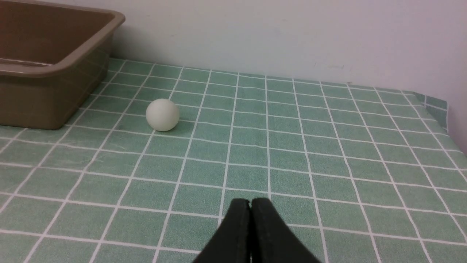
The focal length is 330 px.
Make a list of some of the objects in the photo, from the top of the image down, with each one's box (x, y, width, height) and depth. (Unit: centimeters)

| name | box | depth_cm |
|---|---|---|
| brown plastic bin | [0, 0, 125, 129] | 51.9 |
| white ball | [146, 99, 34, 33] | 39.8 |

